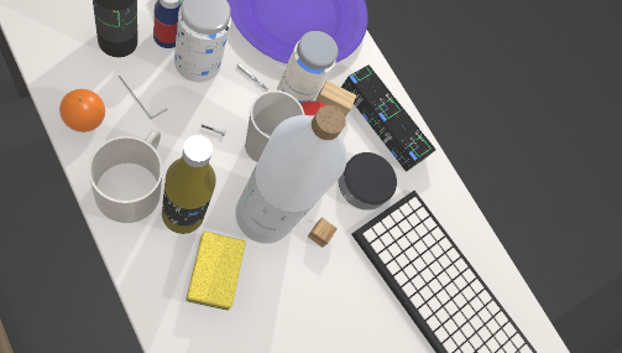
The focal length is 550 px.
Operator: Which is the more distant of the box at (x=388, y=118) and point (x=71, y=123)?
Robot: the box at (x=388, y=118)
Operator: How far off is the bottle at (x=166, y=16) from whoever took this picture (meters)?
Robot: 0.79 m
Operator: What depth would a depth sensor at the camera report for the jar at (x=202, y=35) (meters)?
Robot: 0.74 m
